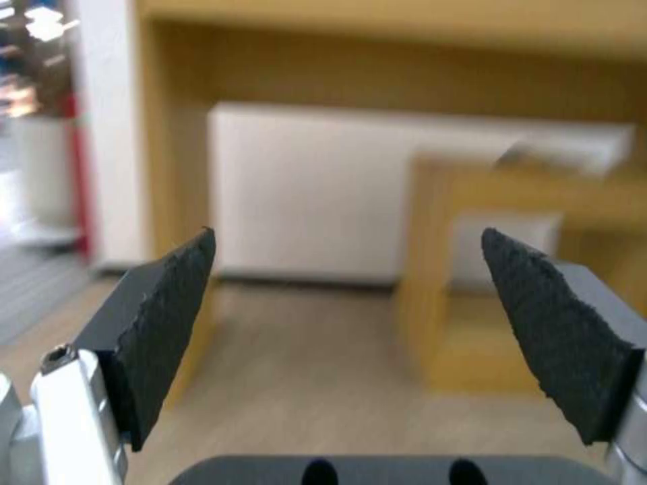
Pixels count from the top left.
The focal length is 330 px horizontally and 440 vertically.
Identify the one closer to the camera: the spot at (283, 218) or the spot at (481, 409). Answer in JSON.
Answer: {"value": "spot at (481, 409)"}
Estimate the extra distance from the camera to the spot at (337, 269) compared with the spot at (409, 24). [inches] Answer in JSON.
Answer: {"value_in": 29.2}
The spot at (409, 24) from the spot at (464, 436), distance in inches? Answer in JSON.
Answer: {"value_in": 27.1}
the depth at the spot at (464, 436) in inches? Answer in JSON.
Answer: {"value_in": 29.8}
